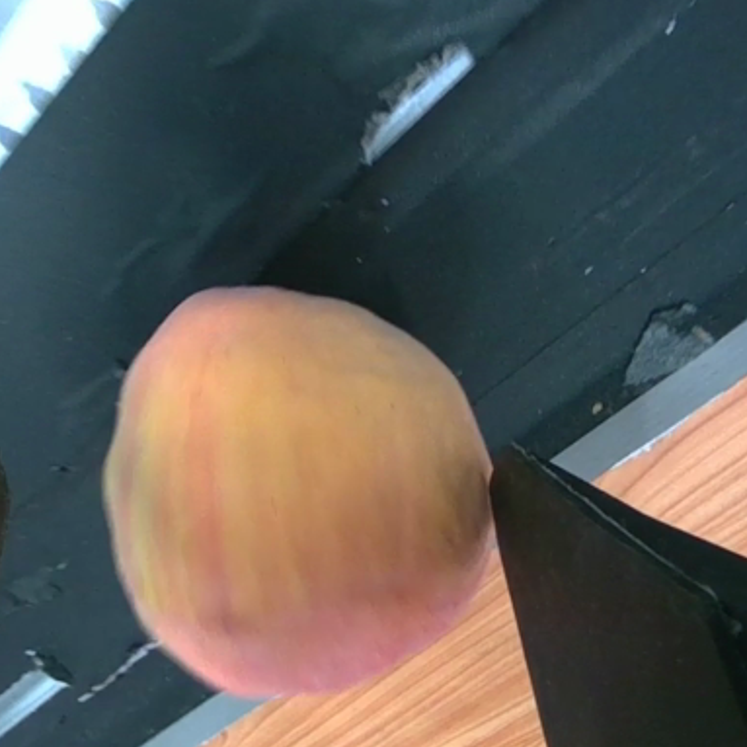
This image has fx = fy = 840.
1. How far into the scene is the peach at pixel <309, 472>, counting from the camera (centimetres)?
13.6
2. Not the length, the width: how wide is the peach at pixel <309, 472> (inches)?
2.7
